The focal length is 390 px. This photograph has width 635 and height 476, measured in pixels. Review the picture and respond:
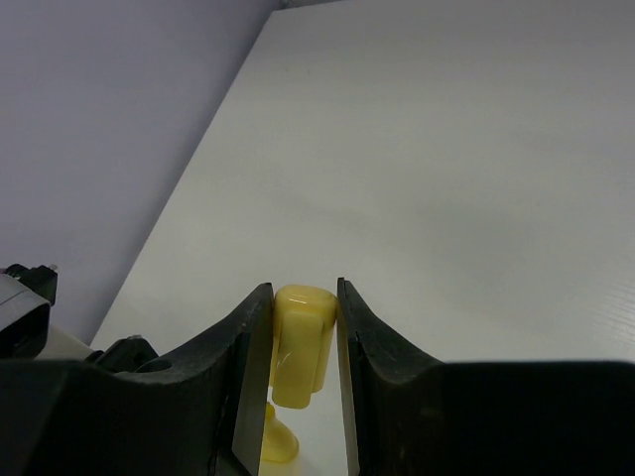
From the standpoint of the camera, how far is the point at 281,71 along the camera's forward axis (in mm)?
643

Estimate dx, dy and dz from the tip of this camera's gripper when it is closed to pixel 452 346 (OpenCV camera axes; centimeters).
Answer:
(11.9, 7.1, 18.3)

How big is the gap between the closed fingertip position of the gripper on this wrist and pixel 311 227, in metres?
0.326

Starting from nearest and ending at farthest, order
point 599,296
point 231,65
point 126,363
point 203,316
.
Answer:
point 126,363 → point 599,296 → point 203,316 → point 231,65

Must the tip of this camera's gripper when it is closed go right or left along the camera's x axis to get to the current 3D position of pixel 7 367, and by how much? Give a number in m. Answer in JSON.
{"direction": "left", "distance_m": 0.023}

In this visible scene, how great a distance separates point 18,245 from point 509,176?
25.52 inches

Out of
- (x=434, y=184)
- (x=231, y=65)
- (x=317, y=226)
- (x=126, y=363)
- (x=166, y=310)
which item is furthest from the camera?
(x=231, y=65)

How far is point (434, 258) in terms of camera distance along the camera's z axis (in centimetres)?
37.2

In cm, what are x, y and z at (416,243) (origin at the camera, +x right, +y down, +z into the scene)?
(9.6, 0.3, 38.9)

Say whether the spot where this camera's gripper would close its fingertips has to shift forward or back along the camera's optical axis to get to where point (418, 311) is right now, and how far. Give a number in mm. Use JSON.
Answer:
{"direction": "forward", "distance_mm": 212}

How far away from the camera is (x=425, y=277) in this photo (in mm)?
370

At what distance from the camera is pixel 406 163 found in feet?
1.420

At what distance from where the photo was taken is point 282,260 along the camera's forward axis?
18.85 inches

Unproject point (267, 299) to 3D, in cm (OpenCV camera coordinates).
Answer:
(-1.7, 1.9, 12.6)

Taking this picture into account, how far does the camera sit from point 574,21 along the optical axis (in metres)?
0.387

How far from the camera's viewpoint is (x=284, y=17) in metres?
0.708

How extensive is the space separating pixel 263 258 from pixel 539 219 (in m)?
0.309

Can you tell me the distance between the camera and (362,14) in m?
0.583

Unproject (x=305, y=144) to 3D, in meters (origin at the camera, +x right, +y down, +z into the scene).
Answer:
(-0.020, -0.132, 0.538)

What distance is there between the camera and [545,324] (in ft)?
0.988

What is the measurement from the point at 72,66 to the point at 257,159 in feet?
0.946

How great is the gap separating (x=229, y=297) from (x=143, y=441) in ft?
1.541

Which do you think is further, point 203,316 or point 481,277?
point 203,316

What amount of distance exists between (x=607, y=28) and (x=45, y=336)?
50.4 cm

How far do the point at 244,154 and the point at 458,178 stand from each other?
1.122 feet

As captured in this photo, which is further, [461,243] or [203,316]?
[203,316]
